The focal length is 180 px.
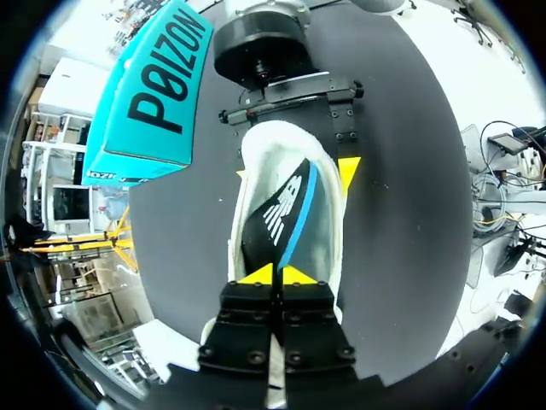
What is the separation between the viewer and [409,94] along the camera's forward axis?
152mm

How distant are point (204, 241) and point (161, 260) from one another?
0.513ft

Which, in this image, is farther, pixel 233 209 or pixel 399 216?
pixel 233 209

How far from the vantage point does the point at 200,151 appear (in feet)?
0.877

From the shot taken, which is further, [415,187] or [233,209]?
[233,209]

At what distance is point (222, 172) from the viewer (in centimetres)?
24.9

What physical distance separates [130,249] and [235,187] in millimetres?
2580

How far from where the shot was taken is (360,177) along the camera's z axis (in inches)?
7.17

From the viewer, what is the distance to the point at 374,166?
17.6 centimetres

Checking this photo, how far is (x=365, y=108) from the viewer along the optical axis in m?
0.177

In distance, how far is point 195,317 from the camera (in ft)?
0.933

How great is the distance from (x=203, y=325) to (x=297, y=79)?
1.380 feet

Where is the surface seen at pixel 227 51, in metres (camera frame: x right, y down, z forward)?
(-0.029, -0.091, 0.078)

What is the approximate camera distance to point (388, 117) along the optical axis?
0.547 feet

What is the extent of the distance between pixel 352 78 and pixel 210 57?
29.6cm

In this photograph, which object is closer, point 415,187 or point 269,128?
point 269,128

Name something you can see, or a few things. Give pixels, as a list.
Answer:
- black insole (278,217)

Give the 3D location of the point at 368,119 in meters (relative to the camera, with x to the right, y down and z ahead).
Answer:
(0.110, -0.097, 0.176)
